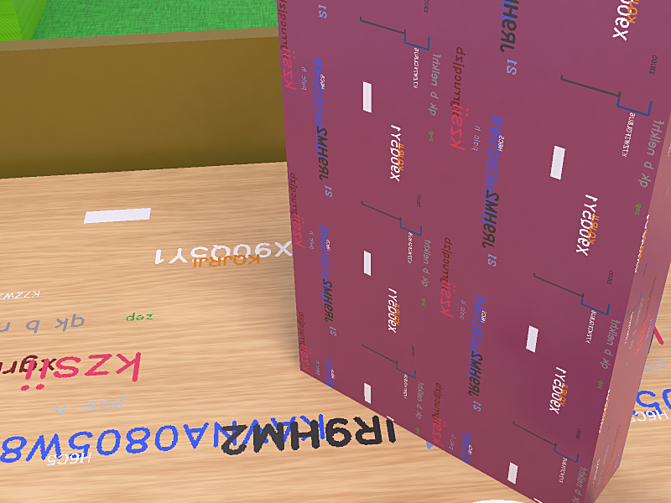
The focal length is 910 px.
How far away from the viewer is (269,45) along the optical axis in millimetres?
761

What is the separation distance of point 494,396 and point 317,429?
4.84 inches

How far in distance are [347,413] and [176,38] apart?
364 mm

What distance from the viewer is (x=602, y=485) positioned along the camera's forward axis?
51.1 cm

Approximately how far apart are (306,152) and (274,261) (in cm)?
21.6

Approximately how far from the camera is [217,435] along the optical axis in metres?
0.557

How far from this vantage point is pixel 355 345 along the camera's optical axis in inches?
21.53

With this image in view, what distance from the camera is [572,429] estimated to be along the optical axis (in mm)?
464

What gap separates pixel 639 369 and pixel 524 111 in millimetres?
168

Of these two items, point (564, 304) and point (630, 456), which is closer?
point (564, 304)

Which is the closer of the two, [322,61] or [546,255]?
[546,255]

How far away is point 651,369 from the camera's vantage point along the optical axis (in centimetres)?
59.3

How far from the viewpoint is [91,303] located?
660 mm

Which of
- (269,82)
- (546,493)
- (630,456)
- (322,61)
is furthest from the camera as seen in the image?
(269,82)

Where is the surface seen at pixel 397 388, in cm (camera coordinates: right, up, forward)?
(3.7, -8.1, 54.1)

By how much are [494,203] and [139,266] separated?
352 mm

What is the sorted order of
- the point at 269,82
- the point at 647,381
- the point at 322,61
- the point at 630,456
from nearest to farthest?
1. the point at 322,61
2. the point at 630,456
3. the point at 647,381
4. the point at 269,82

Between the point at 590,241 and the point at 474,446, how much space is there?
0.172 m

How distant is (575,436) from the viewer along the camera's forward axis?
464mm

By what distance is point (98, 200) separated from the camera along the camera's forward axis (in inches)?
30.19

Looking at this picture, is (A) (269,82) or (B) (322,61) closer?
(B) (322,61)

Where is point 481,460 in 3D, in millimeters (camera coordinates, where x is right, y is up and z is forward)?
(84, -120, 524)

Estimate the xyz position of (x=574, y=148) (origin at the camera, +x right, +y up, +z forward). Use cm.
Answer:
(9.9, 4.3, 38.0)
